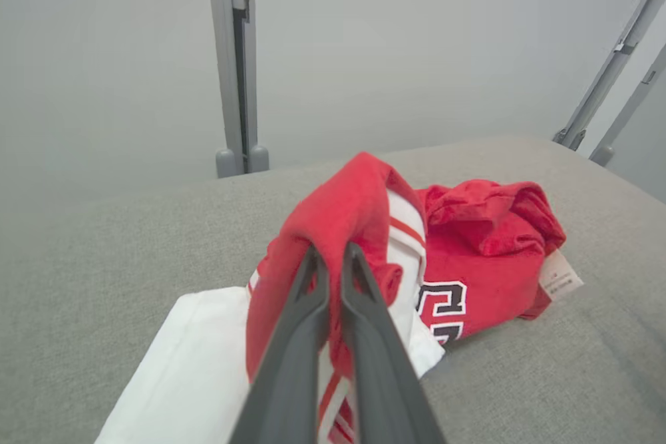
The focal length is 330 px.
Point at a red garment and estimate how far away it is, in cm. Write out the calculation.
Location: (495, 233)
Edges: (491, 182), (491, 326)
Apparent size = 326 - 182 = 144 px
Real size ≈ 9.5 cm
Distance = focal length · real size / apparent size = 330 · 9.5 / 144 = 21.8 cm
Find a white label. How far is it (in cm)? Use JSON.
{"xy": [560, 280], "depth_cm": 24.7}
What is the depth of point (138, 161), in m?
0.599
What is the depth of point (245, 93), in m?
0.604
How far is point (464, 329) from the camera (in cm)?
20.3
